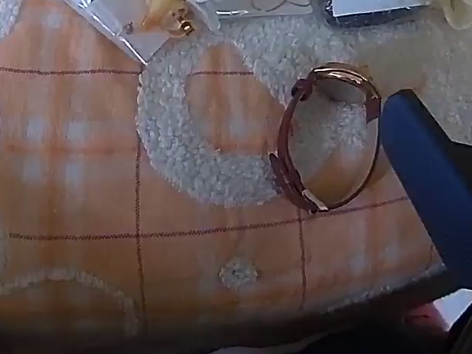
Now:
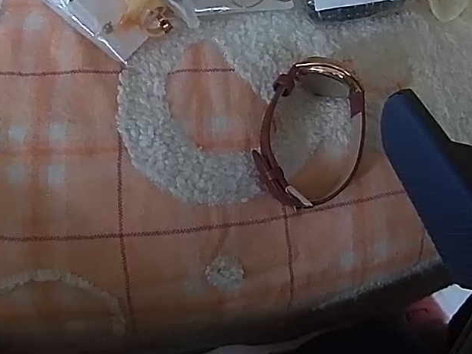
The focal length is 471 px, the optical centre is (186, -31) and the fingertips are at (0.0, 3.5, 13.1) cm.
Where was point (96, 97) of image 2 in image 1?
[115, 97]
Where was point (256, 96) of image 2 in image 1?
[274, 100]
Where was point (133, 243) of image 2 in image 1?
[149, 244]
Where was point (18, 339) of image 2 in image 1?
[28, 336]
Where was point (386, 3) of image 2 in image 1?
[402, 10]
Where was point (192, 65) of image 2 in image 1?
[212, 68]
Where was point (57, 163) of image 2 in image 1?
[75, 161]
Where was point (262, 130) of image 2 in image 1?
[279, 134]
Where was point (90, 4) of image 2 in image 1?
[110, 4]
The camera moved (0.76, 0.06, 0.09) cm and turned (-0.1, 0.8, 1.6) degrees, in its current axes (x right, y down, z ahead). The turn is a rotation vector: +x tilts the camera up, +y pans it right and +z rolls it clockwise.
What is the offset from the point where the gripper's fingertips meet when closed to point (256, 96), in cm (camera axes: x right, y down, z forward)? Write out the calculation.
In image 1: (274, 100)
Lens distortion: small
Without the rotation = (274, 100) rotated by (0.1, -0.8, -1.6) degrees = (271, 96)
Shift in x = 271 - 256 = 15 px
Pixels from centre = 271 - 186 = 85 px
Depth = (focal length * move right - pixels from centre * move ahead) / shift = (471 * 0.76 - 85 * 0.09) / 15 = (357.96 - 7.65) / 15 = 350.31 / 15 = 23.4 cm
Right of the camera ~ 3.6 cm
Down from the camera ~ 6.5 cm
From the fingertips = (right, down, depth) - fingertips = (3.6, 6.5, 23.4) - (0.0, 3.5, 13.1) = (3.6, 3.0, 10.3) cm
Would closing now pinch that exact spot? no
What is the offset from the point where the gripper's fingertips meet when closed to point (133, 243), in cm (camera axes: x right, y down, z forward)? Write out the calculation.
In image 1: (149, 244)
Lens distortion: too large to triangulate
Depth by eye ~ 17.9 cm
Right of the camera ~ -2.3 cm
Down from the camera ~ 12.0 cm
From the fingertips = (right, down, depth) - fingertips = (-2.3, 12.0, 17.9) - (0.0, 3.5, 13.1) = (-2.3, 8.5, 4.8) cm
Would closing now pinch that exact spot? no
